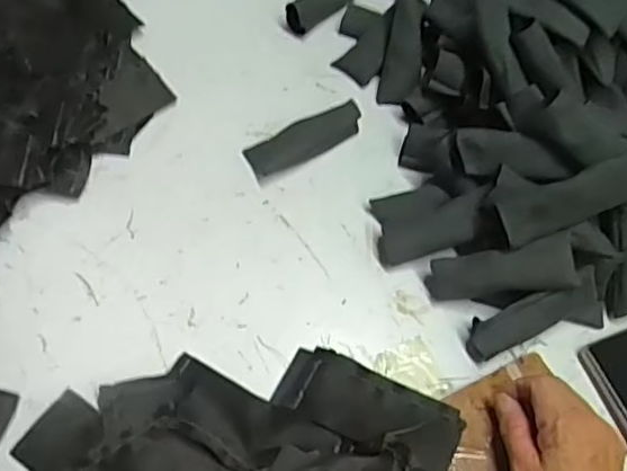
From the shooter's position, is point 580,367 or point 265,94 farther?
point 265,94

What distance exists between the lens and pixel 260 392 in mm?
470

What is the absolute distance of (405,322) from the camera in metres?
0.506

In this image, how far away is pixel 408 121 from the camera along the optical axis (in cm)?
59.6

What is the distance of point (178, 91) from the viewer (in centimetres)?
61.1

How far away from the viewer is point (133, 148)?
576 mm

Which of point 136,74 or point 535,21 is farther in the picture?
point 136,74

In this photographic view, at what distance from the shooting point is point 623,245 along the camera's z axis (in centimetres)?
49.0

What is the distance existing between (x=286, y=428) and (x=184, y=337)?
107 mm

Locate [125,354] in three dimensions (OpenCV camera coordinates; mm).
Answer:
(-138, 88, 483)

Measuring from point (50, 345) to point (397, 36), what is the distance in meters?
0.406

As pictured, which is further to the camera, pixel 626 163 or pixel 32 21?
pixel 32 21

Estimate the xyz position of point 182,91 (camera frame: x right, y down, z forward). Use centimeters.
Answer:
(-12.2, -13.4, 61.1)

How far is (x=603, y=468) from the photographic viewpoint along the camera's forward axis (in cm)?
40.3

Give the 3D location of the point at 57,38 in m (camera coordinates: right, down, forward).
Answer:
(-0.226, -0.174, 0.584)

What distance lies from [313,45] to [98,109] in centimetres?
21.8

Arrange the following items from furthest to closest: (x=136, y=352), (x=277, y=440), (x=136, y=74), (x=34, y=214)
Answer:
(x=136, y=74), (x=34, y=214), (x=136, y=352), (x=277, y=440)

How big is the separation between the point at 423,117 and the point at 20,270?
14.55 inches

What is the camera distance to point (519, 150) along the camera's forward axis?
48.4 cm

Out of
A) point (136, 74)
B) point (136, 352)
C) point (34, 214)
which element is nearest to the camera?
point (136, 352)

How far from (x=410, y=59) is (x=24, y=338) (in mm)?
406

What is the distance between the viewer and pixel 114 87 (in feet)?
1.931

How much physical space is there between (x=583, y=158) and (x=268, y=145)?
0.259 metres
